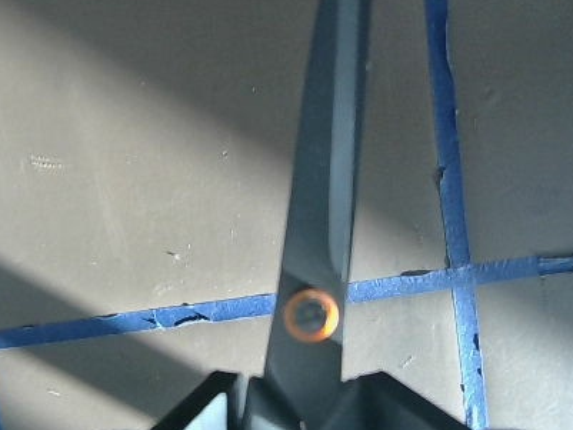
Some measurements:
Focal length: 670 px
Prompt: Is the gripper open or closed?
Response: The photo doesn't show the gripper clearly enough to tell.

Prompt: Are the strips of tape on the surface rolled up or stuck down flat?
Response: Stuck down flat

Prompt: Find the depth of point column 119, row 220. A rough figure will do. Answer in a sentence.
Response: The camera is separated from point column 119, row 220 by 31 cm.

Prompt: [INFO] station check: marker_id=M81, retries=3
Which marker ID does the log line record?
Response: M81

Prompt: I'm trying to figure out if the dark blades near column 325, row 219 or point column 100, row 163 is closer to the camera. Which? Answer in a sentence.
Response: Between the dark blades near column 325, row 219 and point column 100, row 163, the one closer to the camera is the dark blades near column 325, row 219.

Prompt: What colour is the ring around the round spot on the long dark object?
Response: Orange

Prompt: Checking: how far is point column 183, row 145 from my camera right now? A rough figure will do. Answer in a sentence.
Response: Along the camera's viewing axis, point column 183, row 145 is 30 cm out.

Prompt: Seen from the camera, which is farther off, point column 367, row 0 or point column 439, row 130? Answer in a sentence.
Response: For point column 367, row 0 versus point column 439, row 130, the deeper object is point column 439, row 130.

